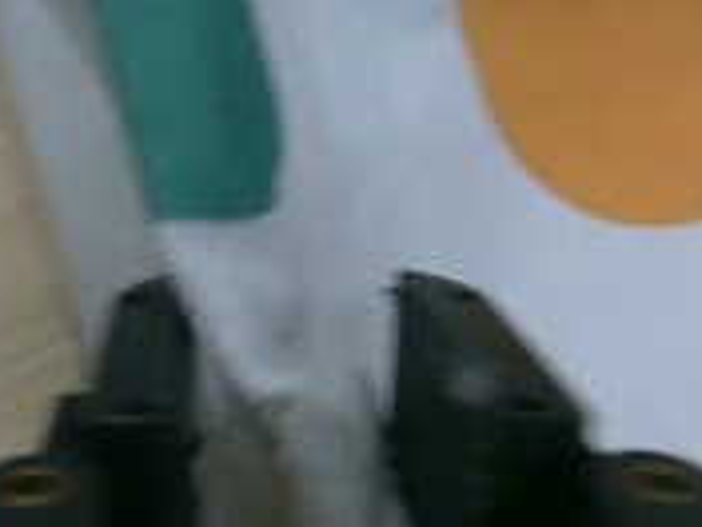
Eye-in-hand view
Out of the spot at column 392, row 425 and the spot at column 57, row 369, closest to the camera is the spot at column 392, row 425.
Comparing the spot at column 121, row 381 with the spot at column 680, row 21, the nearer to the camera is the spot at column 121, row 381.
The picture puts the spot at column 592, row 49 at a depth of 8 inches.
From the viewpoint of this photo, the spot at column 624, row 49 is 8 inches away.
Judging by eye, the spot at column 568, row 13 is 8 inches from the camera.
